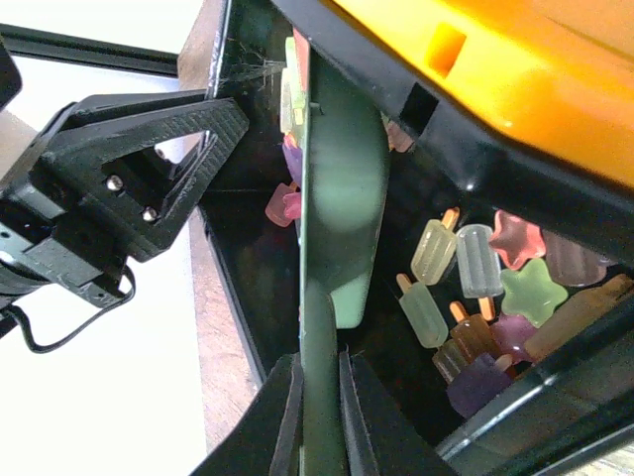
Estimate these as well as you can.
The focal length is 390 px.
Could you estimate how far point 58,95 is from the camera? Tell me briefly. Somewhere near 54.8 centimetres.
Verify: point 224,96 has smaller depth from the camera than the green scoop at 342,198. nope
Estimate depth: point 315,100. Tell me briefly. Somewhere near 9.9 centimetres.
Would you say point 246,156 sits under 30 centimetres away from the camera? yep
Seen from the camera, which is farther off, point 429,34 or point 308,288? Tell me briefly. Point 308,288 is further away.
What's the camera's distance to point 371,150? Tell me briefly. Close to 10.3 centimetres.
